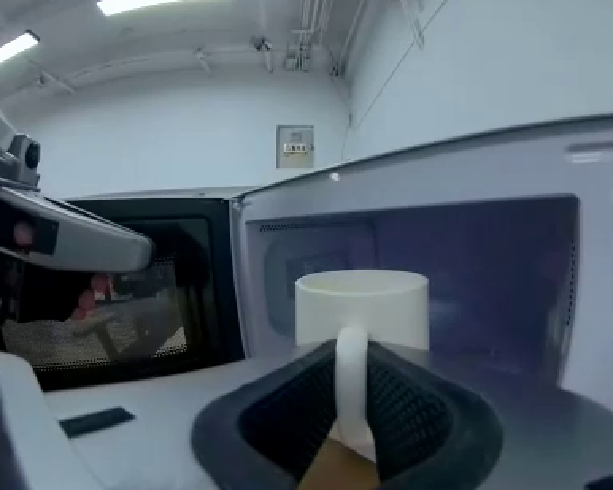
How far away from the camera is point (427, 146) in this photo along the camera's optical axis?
0.329ft

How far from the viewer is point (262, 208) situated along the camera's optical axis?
0.764 feet

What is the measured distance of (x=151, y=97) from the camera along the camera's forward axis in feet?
8.561

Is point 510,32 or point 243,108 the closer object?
point 510,32

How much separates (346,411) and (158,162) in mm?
3386

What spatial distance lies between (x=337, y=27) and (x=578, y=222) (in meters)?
3.082

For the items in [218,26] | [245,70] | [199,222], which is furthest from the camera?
[245,70]

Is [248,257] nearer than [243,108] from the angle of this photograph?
Yes

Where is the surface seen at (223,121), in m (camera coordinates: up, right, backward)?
(1.462, -1.057, -2.691)

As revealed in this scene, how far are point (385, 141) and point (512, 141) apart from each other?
6.291ft

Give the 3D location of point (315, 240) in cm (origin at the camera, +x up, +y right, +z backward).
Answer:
(0.7, 1.3, -36.3)

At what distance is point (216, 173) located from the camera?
9.063 ft

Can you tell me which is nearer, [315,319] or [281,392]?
[281,392]

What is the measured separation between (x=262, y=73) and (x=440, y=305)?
3.309 metres

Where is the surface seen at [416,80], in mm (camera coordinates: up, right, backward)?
(1023, 646, -1167)

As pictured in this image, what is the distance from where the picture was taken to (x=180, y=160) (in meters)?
2.731

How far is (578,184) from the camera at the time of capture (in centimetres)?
5.3

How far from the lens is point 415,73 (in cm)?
116.9

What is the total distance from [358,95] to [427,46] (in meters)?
1.439

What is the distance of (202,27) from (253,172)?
1.819 m

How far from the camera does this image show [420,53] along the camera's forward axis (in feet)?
3.512

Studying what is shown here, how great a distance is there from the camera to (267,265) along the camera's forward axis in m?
0.289

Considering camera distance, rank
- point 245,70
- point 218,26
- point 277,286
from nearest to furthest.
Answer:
point 277,286, point 218,26, point 245,70
